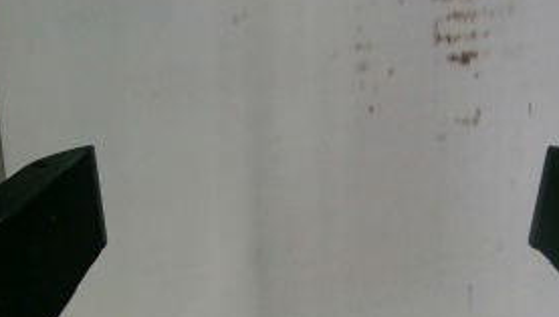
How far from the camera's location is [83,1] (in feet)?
0.69

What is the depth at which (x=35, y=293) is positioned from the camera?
72mm

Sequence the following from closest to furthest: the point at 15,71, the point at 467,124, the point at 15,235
the point at 15,235 → the point at 15,71 → the point at 467,124

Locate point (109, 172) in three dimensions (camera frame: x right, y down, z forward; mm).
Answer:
(-86, 7, 222)

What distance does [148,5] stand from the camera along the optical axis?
213 mm

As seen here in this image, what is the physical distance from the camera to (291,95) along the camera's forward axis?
22.4 centimetres

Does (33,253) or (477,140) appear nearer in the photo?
(33,253)

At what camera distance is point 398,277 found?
0.24 metres

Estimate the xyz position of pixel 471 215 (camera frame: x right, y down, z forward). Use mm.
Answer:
(104, 30, 241)

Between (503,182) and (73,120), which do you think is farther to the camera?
(503,182)

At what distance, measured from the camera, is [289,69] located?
8.75 inches

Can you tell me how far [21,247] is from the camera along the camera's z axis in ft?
0.23

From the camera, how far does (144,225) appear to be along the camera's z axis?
0.746 ft

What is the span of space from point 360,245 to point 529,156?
4.11 inches

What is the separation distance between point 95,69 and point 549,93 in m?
0.24

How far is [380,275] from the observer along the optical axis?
0.24 metres

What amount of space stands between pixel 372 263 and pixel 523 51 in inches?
5.48

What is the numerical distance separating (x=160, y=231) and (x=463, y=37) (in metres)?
0.19

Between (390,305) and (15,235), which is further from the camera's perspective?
(390,305)

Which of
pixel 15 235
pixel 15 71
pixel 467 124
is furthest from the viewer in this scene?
pixel 467 124

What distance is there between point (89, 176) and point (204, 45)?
14.2 cm

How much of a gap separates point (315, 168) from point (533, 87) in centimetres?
12.5

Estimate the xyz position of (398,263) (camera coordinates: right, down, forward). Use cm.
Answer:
(6.4, 5.7, 24.1)
